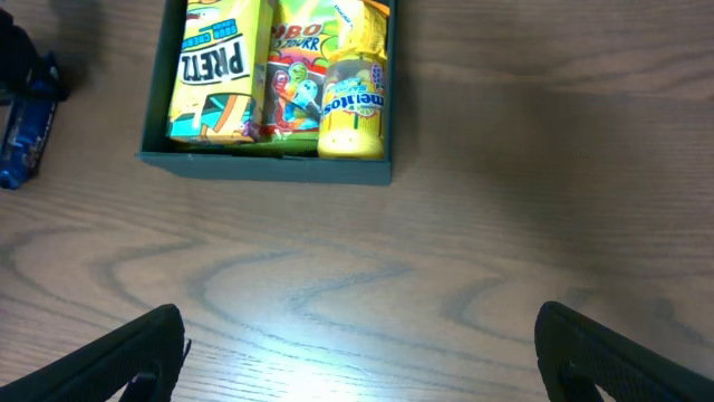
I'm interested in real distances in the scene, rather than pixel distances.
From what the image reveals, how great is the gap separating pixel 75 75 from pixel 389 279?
15.78 inches

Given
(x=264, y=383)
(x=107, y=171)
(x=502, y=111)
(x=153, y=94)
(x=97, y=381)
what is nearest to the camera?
(x=97, y=381)

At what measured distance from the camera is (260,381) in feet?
1.046

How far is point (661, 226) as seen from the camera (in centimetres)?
31.2

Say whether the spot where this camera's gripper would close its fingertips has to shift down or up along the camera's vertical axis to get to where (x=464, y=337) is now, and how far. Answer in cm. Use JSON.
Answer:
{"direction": "down", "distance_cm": 8.4}

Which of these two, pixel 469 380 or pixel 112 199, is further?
pixel 112 199

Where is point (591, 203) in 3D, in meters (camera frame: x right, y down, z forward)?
(0.212, 0.004, 0.320)

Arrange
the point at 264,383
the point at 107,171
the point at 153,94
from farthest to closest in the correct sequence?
the point at 107,171, the point at 264,383, the point at 153,94

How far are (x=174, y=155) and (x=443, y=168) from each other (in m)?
0.230

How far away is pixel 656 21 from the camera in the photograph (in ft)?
1.129

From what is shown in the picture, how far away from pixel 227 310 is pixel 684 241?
0.407 metres

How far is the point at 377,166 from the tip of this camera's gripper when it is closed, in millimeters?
198

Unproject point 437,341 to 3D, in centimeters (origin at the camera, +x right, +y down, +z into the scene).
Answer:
(7.3, 12.2, 31.2)

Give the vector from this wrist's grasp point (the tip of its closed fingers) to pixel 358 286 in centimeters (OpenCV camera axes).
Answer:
(0.5, 4.3, 23.1)

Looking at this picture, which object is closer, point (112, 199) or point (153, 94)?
point (153, 94)

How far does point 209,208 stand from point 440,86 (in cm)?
25.4

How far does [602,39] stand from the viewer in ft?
1.134

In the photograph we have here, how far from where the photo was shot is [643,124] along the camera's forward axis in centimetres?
32.8

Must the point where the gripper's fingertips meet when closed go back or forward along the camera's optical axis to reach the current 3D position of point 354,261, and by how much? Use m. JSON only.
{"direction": "forward", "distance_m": 0.235}

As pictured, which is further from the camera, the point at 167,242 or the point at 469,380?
the point at 167,242

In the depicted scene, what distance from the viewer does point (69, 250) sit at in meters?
0.356

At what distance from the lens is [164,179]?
14.20 inches

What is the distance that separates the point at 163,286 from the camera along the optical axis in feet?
1.121

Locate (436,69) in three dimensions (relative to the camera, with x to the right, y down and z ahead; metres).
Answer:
(0.082, -0.128, 0.356)

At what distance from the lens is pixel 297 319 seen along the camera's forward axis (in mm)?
325

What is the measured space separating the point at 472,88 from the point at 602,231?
0.571 ft

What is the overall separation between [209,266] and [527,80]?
35.1 cm
